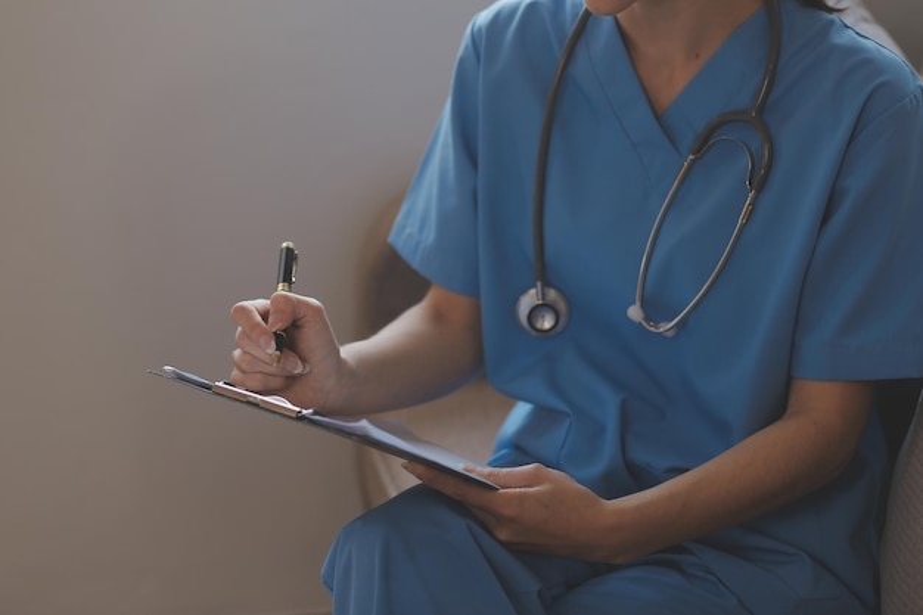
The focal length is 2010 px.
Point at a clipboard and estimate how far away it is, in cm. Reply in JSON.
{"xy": [342, 428], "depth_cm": 157.1}
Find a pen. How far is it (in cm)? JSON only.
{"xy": [285, 286], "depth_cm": 175.8}
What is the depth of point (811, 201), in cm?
175.1
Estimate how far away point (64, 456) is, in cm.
227.5
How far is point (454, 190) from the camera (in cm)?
191.6
